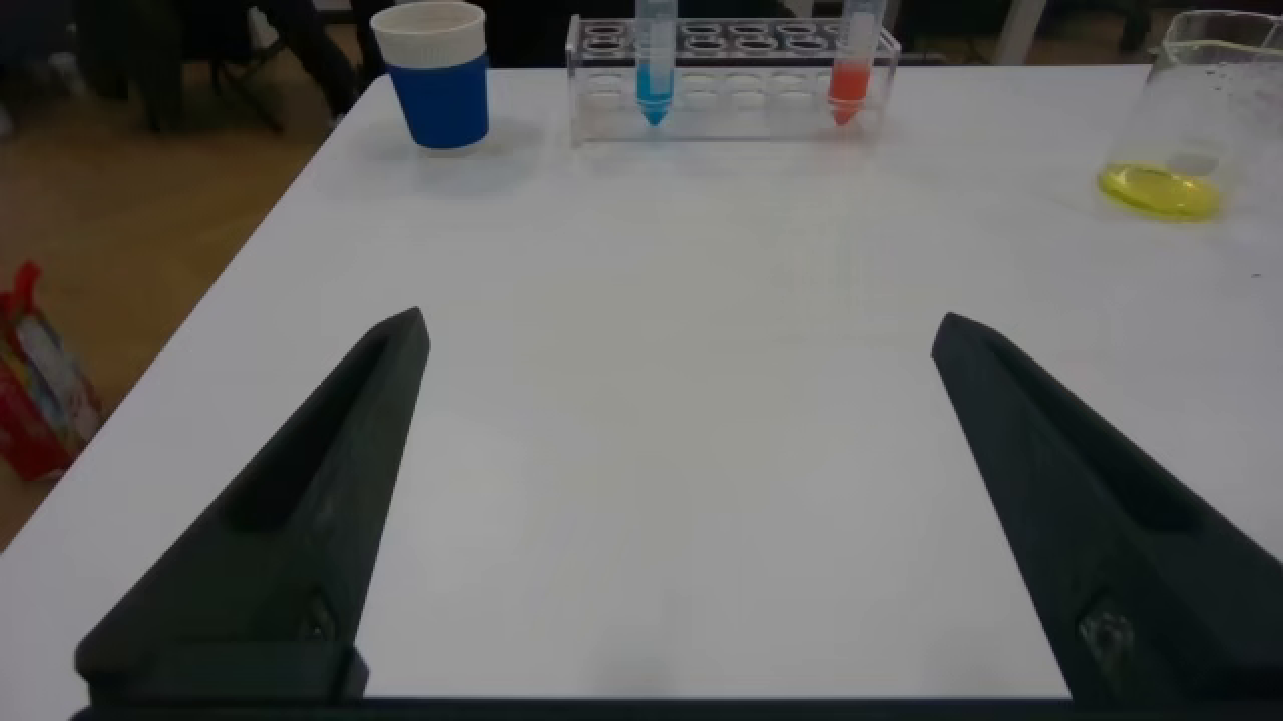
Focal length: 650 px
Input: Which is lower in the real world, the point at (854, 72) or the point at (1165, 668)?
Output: point at (854, 72)
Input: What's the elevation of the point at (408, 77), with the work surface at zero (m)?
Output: 0.061
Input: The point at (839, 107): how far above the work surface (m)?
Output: 0.027
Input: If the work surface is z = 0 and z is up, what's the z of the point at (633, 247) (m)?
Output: 0.000
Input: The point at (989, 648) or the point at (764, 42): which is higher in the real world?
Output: point at (764, 42)
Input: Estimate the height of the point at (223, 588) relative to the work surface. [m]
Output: 0.156
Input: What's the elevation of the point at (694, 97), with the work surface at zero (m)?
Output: 0.028
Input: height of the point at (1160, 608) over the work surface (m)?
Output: 0.154
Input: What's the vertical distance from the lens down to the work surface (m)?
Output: 0.226
